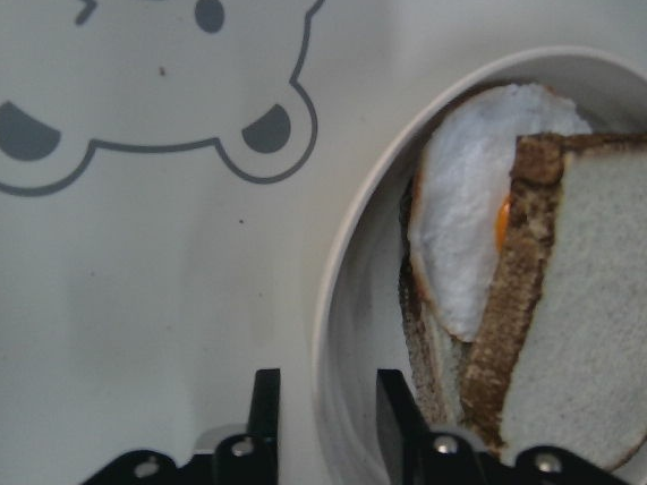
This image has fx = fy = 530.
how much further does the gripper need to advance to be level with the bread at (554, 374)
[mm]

The bread at (554, 374): 19 mm.

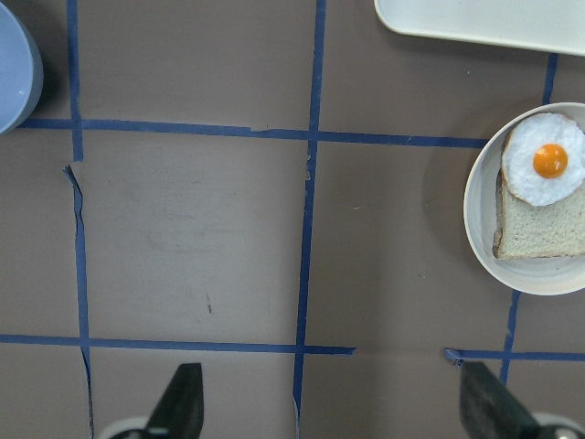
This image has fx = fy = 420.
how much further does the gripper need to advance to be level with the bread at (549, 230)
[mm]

The bread at (549, 230): 289 mm.

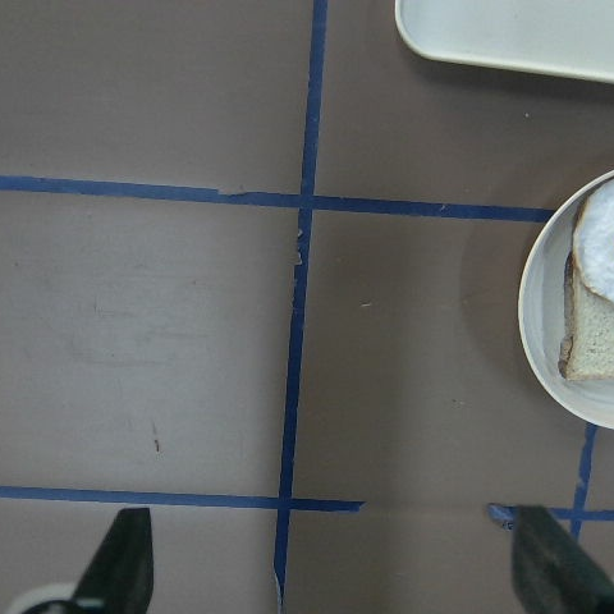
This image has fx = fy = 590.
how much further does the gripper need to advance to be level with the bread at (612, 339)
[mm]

The bread at (612, 339): 282 mm.

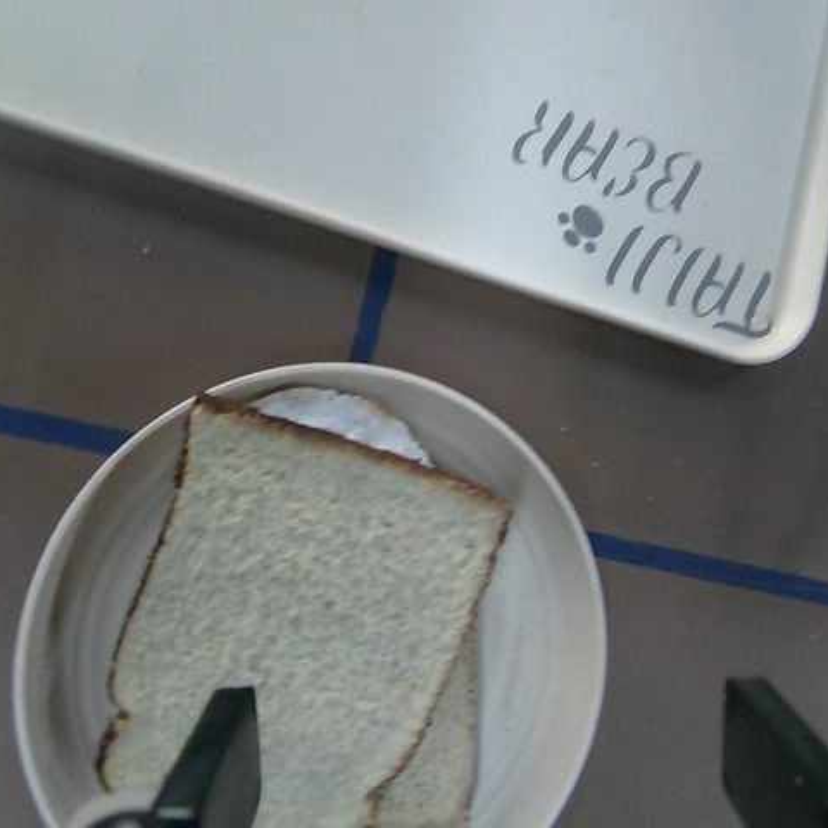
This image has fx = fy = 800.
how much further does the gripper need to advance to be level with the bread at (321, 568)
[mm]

The bread at (321, 568): 97 mm.

